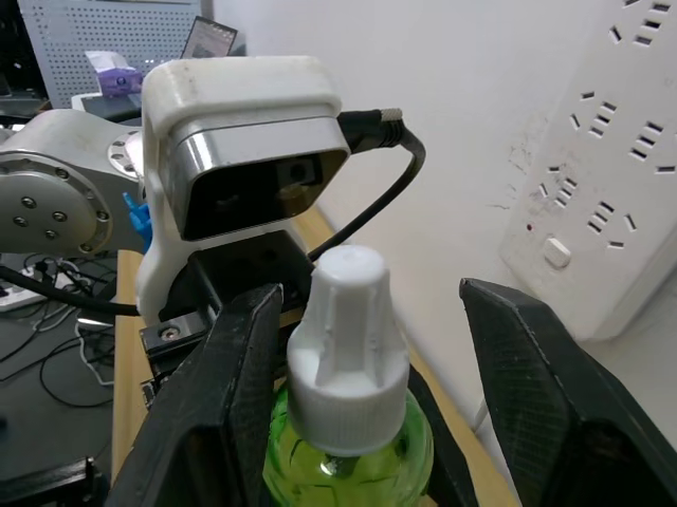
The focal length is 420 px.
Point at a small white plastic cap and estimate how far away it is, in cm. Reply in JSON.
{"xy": [346, 349], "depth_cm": 8.3}
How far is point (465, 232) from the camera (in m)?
0.352
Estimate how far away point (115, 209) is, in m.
0.191
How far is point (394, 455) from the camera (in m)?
0.098
